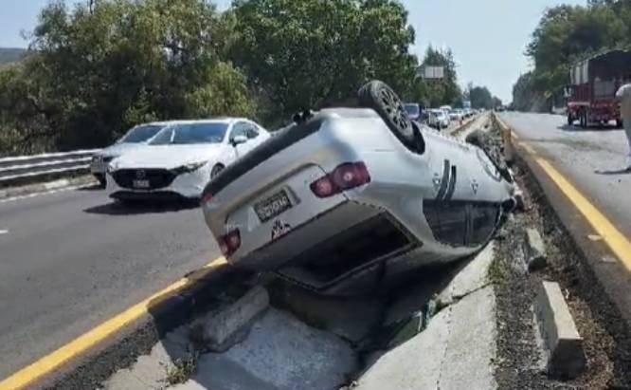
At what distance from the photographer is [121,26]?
1175 inches

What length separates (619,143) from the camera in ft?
79.6

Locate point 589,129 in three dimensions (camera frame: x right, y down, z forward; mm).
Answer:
(12386, -2952, 37281)

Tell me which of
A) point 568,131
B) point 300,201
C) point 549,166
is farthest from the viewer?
point 568,131

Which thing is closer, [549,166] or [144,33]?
[549,166]

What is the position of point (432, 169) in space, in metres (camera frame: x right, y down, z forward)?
(0.87, -0.19, 6.16)

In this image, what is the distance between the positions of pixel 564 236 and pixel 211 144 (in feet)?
25.1

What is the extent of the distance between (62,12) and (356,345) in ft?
85.1

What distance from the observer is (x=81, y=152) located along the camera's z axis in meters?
22.5

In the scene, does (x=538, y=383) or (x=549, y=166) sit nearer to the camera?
(x=538, y=383)

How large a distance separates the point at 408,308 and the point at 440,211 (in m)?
0.95

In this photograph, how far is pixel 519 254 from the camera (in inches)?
292

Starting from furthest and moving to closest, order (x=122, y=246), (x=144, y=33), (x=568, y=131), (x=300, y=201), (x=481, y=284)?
(x=568, y=131) → (x=144, y=33) → (x=122, y=246) → (x=481, y=284) → (x=300, y=201)

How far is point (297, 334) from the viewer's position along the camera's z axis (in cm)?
629

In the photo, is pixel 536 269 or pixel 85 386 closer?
pixel 85 386

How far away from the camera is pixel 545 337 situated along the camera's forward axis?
4.77 meters

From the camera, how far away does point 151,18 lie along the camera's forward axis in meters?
29.3

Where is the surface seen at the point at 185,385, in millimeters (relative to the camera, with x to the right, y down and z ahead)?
(-798, 1166, 5055)

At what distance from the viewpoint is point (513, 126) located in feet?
144

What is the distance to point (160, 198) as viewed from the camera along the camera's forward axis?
12953 millimetres

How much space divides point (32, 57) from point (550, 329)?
92.8 ft

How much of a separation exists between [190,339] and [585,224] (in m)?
4.16

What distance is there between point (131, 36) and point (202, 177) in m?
18.1
